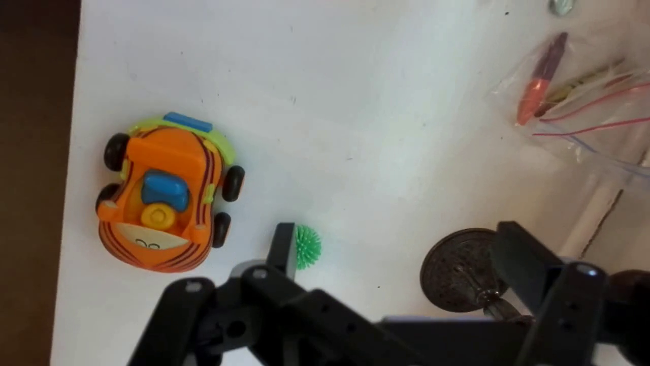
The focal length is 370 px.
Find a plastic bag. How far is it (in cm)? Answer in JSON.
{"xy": [568, 96], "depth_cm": 30.1}
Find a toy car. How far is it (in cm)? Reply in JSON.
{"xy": [163, 203], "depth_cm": 25.4}
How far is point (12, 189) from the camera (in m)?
1.187
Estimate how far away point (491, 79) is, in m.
0.294
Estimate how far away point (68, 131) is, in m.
1.142
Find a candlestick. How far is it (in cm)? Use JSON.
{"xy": [457, 269], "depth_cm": 34.9}
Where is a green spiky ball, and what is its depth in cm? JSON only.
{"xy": [308, 247], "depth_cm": 29.7}
